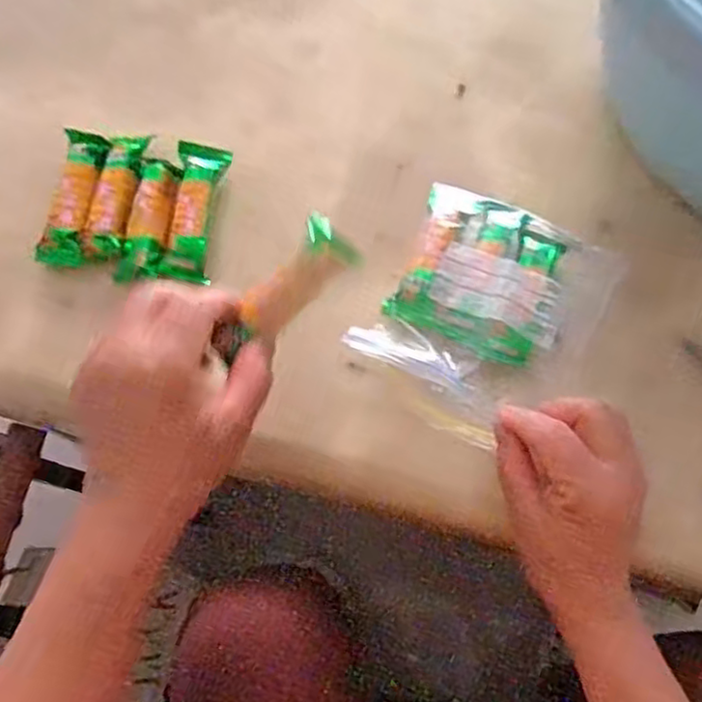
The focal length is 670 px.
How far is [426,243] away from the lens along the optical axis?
1.402 feet

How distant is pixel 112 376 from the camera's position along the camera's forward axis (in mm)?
304

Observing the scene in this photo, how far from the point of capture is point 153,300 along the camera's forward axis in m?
0.32

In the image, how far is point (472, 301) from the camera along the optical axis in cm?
40.8

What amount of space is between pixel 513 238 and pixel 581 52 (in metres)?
0.16

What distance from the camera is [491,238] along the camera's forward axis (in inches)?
16.68

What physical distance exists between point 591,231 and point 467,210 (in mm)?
85

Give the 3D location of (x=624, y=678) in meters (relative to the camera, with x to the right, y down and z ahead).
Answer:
(0.150, 0.179, 0.328)

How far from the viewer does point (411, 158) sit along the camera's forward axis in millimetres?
491

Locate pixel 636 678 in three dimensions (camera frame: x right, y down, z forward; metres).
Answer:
(0.156, 0.178, 0.326)

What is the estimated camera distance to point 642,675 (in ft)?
1.07

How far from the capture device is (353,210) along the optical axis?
477 millimetres

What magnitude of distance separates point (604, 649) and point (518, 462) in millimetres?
117

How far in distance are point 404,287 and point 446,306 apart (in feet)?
0.09

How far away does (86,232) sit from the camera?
456mm

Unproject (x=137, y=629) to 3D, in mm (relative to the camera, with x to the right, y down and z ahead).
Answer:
(-103, 138, 321)
